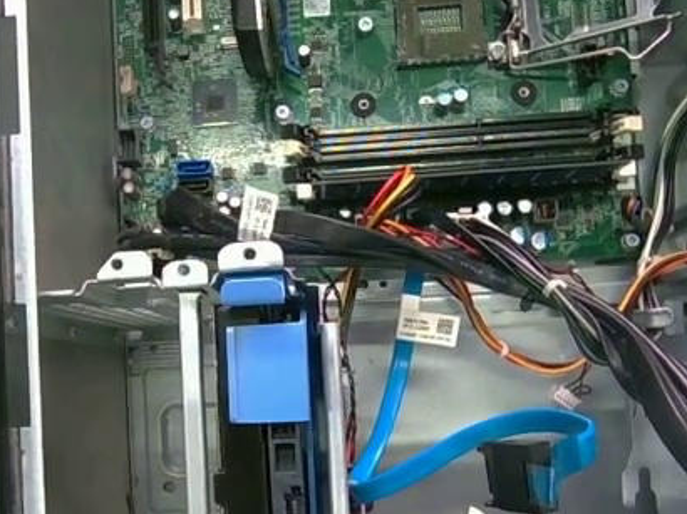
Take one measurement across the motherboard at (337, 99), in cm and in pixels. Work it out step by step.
Physical span ≈ 24.2 cm
Opposite edges: (119, 99), (634, 99)
Apparent span = 634 - 119 = 515 px
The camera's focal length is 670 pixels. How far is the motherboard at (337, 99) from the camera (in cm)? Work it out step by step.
Depth = focal length * physical span / apparent span = 670 * 24.2 / 515 = 31.5 cm
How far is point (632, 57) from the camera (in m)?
0.294
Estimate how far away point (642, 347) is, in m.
0.223
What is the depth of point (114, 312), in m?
0.245
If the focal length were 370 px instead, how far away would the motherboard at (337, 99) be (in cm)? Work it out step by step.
Depth = focal length * physical span / apparent span = 370 * 24.2 / 515 = 17.4 cm
